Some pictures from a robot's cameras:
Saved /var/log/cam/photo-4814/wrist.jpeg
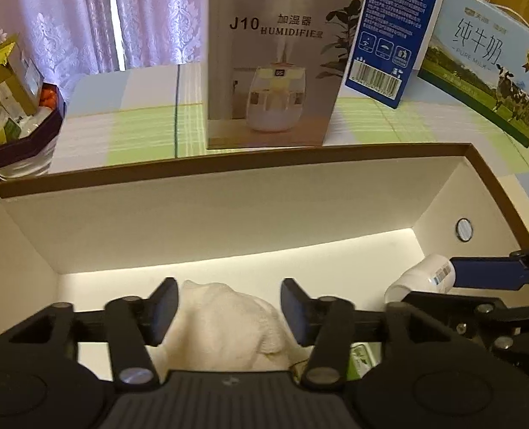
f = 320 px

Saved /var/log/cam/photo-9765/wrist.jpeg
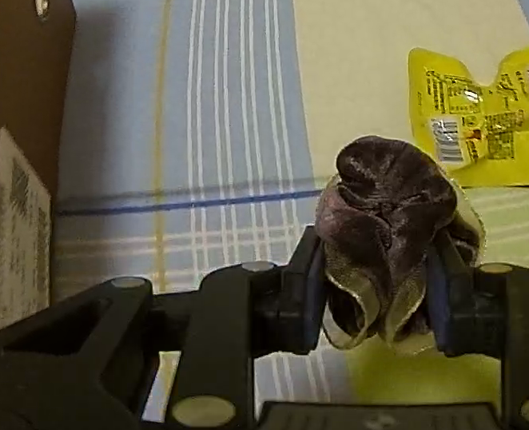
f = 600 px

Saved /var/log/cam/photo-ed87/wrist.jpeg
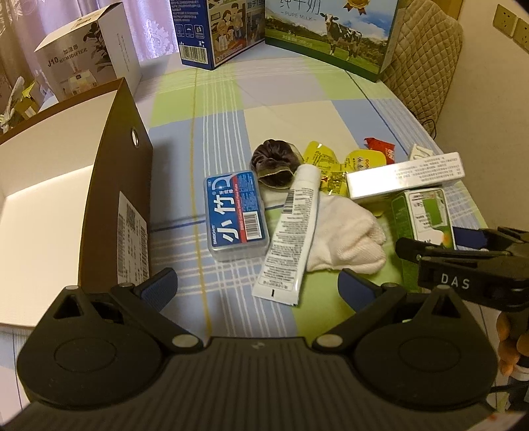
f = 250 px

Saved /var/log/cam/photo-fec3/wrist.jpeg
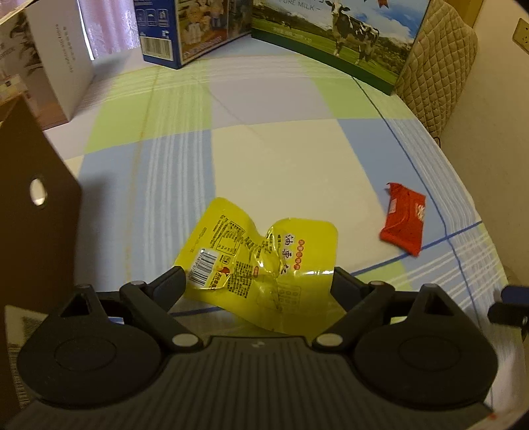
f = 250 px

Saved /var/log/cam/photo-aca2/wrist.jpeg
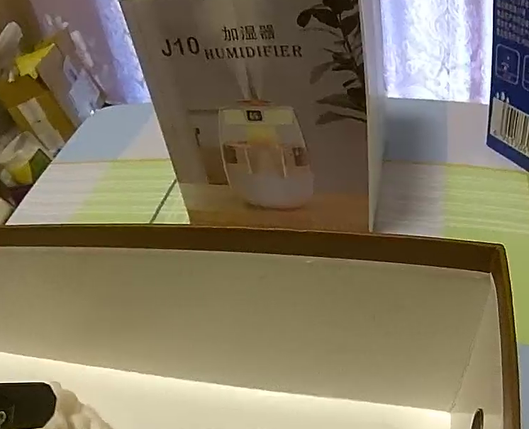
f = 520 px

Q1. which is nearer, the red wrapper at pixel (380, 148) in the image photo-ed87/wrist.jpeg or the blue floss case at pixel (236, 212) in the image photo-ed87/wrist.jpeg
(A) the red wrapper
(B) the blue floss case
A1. (B) the blue floss case

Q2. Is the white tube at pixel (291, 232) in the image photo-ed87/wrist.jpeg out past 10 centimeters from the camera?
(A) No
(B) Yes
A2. (B) Yes

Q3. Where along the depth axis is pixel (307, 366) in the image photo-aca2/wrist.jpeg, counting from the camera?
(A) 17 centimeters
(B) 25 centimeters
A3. (B) 25 centimeters

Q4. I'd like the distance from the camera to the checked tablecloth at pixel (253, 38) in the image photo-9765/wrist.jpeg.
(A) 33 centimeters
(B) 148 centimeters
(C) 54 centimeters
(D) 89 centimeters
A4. (A) 33 centimeters

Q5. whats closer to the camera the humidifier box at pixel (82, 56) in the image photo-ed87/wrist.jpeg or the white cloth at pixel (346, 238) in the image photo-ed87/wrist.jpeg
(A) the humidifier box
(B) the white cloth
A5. (B) the white cloth

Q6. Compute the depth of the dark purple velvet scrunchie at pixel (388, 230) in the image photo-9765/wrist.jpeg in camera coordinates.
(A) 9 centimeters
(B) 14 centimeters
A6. (B) 14 centimeters

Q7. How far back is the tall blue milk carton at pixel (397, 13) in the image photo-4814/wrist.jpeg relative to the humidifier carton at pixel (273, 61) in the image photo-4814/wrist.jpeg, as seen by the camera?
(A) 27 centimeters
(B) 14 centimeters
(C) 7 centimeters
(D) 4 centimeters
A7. (C) 7 centimeters

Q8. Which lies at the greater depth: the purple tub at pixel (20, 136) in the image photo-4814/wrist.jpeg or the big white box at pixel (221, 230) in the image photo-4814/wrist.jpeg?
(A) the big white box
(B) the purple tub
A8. (B) the purple tub

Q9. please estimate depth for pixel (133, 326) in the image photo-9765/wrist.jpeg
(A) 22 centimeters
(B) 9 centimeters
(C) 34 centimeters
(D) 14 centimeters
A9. (B) 9 centimeters

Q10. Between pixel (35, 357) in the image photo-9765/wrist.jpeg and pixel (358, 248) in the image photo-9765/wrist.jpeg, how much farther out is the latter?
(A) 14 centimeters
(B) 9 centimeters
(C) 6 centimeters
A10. (C) 6 centimeters

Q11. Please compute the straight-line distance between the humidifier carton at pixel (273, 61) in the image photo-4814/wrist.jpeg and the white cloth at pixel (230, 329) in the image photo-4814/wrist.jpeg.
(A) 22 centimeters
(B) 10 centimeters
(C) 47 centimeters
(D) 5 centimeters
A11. (A) 22 centimeters

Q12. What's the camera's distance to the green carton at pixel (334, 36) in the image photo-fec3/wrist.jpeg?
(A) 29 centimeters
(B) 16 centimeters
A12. (A) 29 centimeters

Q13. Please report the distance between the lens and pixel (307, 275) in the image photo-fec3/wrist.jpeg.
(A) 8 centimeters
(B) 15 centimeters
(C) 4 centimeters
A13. (B) 15 centimeters

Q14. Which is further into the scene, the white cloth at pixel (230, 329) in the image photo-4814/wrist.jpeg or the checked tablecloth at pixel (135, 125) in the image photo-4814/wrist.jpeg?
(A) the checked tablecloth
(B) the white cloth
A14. (A) the checked tablecloth

